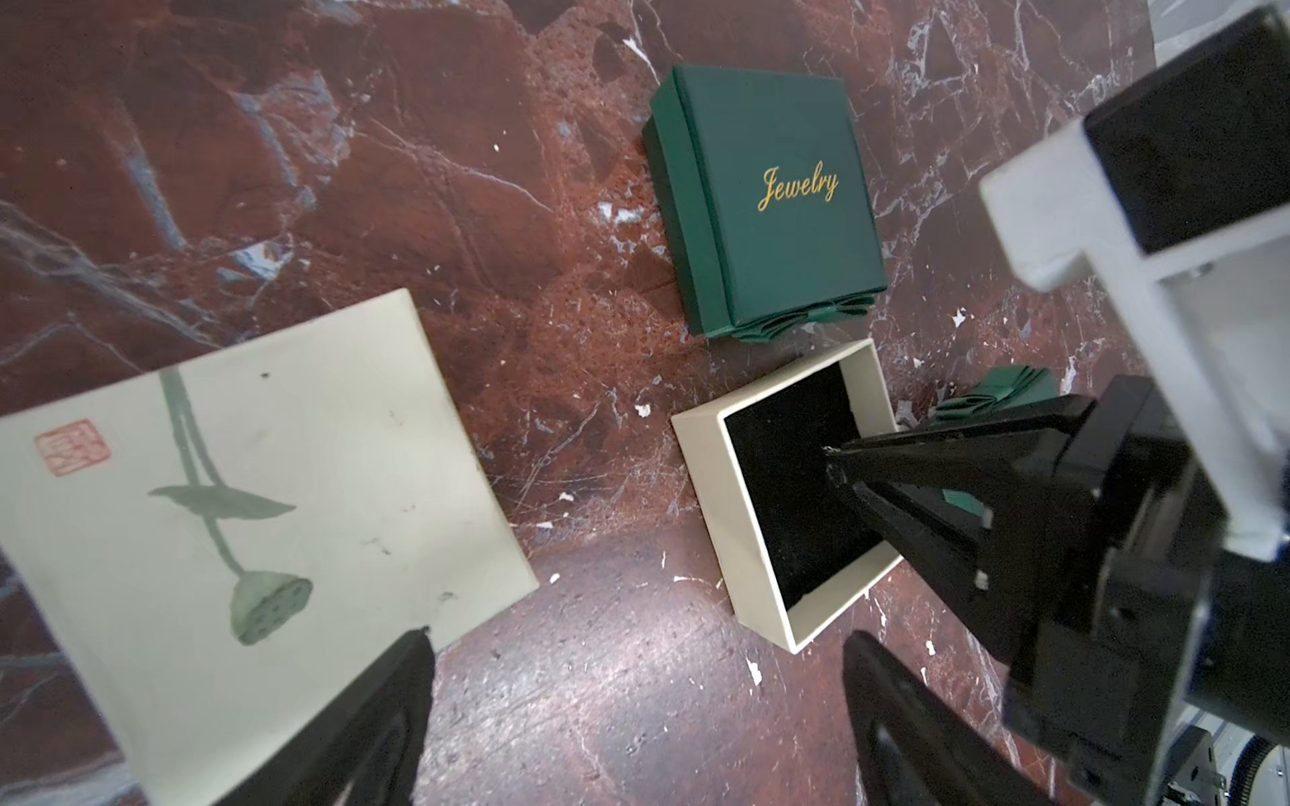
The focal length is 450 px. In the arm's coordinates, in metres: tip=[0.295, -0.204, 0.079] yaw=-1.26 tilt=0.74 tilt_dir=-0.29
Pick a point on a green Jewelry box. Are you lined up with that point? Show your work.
Green Jewelry box: at (750, 138)
Where the gripper would land if it went straight down: (552, 580)
Offset right in the image ~ 0.057 m
Offset up in the image ~ 0.145 m
Image right, in the arm's axes = (cos(yaw), sin(yaw)) = (cos(-1.26), sin(-1.26)) = (0.306, -0.952)
Image up, in the arm's axes = (-sin(yaw), cos(yaw)) = (0.952, 0.306)
Move = offset right * image right + offset up * image up = 0.057 * (0.306, -0.952) + 0.145 * (0.952, 0.306) = (0.155, -0.010) m
Goal = tip + move = (0.295, -0.204) + (0.155, -0.010) = (0.450, -0.214) m
Distance to move = sqrt(0.155**2 + (-0.010)**2) = 0.155 m
Lined up (within 0.02 m)? 0.155 >= 0.02, so no
